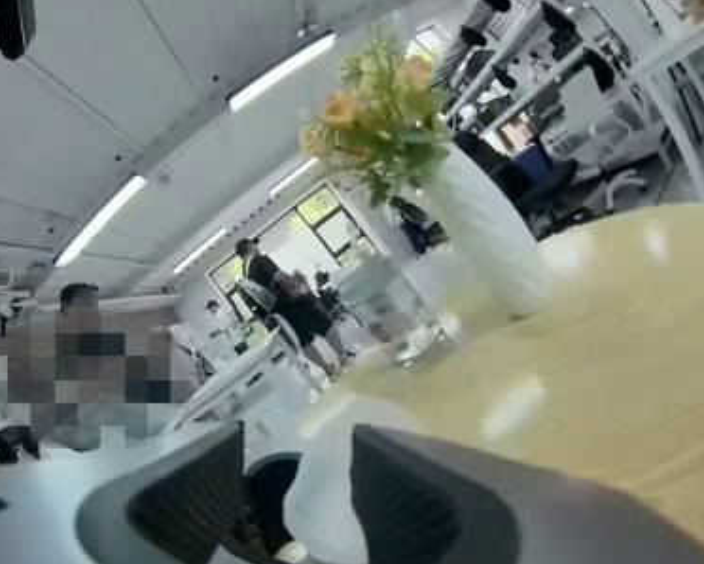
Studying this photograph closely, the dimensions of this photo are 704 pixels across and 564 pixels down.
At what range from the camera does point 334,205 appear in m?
4.851

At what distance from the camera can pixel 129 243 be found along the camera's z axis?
3106 mm

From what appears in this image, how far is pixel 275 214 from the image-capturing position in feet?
15.300

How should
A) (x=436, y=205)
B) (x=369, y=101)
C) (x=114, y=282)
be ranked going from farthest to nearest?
(x=114, y=282) > (x=436, y=205) > (x=369, y=101)

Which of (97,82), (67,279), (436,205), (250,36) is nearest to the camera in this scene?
(436,205)

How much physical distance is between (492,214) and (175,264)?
16.493 ft

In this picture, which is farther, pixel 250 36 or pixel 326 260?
pixel 326 260

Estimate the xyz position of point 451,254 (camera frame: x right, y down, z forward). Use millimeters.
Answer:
(1421, -388, 4037)

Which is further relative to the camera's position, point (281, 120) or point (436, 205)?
point (281, 120)

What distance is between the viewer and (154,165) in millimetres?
2182

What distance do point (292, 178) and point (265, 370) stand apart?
402.2cm

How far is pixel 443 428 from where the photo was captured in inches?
9.37

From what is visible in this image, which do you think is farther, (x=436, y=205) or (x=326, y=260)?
(x=326, y=260)

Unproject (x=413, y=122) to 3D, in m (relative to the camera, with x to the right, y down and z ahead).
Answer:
(0.060, -0.146, 0.243)

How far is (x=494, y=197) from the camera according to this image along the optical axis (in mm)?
262

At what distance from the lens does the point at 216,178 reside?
3.516 metres

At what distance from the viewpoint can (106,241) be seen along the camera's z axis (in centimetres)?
269.9

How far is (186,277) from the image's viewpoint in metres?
4.408

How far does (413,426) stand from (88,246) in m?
3.873

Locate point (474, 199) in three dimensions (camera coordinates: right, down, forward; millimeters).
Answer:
(114, -75, 254)

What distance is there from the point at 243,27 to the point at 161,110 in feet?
3.286

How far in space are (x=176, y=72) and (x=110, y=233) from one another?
2.128 meters

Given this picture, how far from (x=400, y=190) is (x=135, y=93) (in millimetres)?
2514
